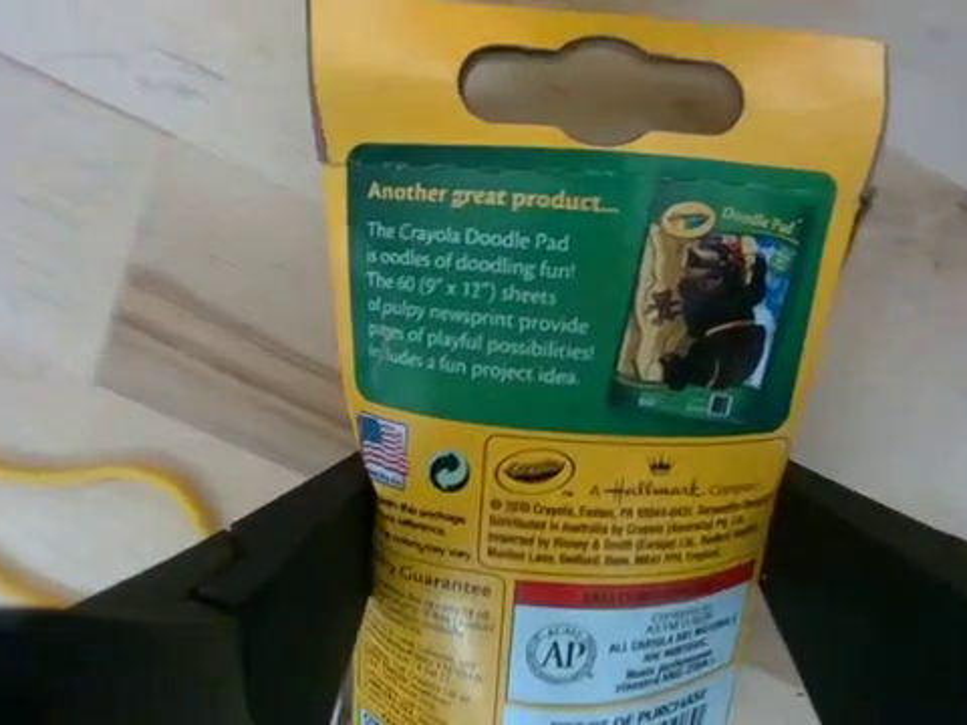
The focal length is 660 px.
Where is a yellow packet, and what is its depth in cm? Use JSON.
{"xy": [591, 403], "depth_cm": 7.9}
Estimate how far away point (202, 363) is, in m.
0.105
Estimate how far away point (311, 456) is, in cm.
10.9
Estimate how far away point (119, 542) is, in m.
0.114
